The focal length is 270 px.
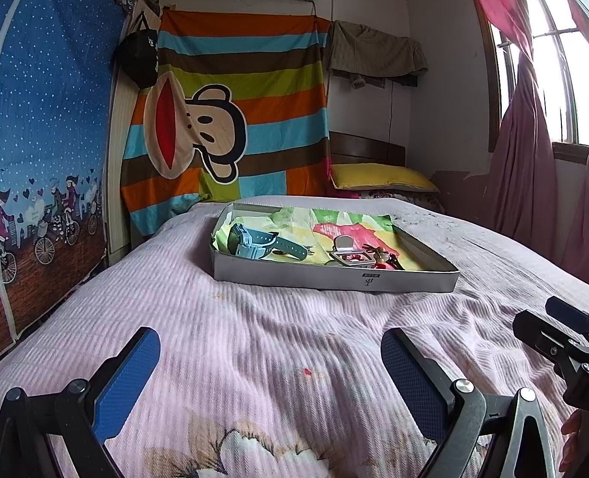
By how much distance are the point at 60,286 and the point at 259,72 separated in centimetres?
172.3

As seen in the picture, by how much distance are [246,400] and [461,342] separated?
0.679 feet

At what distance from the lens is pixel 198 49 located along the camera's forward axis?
139.7 centimetres

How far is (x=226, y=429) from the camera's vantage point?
10.9cm

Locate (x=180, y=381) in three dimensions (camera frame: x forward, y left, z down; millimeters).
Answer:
(126, 64, 81)

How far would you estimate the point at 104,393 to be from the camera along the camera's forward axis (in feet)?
0.175

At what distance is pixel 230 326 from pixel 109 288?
117 millimetres

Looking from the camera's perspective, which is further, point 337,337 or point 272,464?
point 337,337

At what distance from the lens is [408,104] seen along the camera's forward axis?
186.0 cm

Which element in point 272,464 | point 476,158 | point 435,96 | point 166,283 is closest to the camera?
point 272,464

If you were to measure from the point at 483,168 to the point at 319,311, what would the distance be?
1432 mm

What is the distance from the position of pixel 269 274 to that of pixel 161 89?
157.9 cm

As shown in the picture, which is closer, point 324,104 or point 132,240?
point 132,240

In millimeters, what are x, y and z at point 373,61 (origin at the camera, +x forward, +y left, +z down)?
(1643, -630, -1363)

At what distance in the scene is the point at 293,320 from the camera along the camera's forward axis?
237mm

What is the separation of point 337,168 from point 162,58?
1.342 meters

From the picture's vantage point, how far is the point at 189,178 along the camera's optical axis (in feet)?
4.343

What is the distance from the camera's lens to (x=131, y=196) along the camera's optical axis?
4.163ft

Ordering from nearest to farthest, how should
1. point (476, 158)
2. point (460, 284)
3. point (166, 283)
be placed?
point (166, 283) < point (460, 284) < point (476, 158)

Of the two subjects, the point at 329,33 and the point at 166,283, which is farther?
the point at 329,33

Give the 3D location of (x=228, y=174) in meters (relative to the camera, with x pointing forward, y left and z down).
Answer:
(1.536, 0.391, -0.391)

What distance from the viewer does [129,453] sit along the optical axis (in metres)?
0.077

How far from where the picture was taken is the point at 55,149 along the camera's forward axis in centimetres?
58.5
